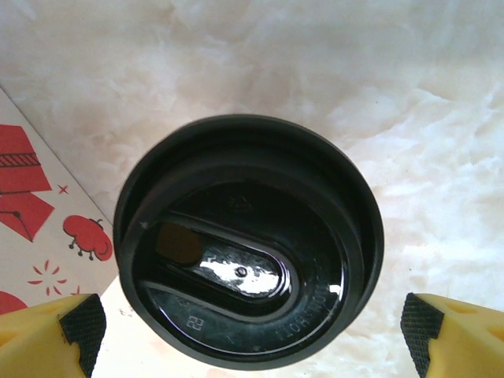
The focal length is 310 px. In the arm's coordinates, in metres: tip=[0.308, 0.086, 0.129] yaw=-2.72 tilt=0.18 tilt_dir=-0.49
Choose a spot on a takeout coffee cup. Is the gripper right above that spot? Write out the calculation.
Takeout coffee cup: pixel (248, 240)
Where the gripper would land: (259, 276)
Error right in the picture ≈ -0.004 m
Error up in the picture ≈ 0.016 m
Picture right, in the arm's axes = (cos(yaw), sin(yaw)) = (cos(-2.72), sin(-2.72)) = (-0.912, -0.409)
Picture up, in the arm's axes = (-sin(yaw), cos(yaw)) = (0.409, -0.912)
Move = error right × picture right + error up × picture up = -0.004 × (-0.912, -0.409) + 0.016 × (0.409, -0.912) = (0.010, -0.013) m
New position = tip + move = (0.308, 0.086) + (0.010, -0.013) = (0.318, 0.073) m
Length of the move = √(0.010² + (-0.013)²) = 0.016 m
Lined up (within 0.02 m)? 0.016 < 0.02, so yes
